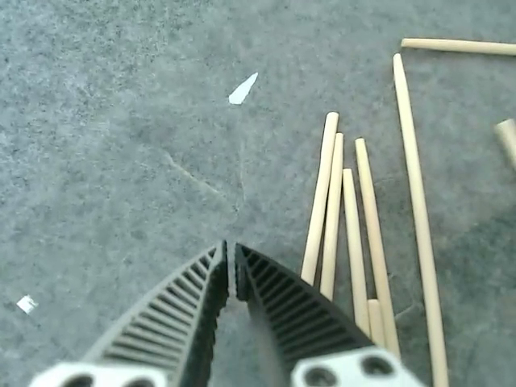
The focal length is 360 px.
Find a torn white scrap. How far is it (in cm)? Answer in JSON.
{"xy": [237, 97], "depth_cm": 16.2}
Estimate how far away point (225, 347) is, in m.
0.143
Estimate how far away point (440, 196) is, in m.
0.163
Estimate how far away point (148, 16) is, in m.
0.164
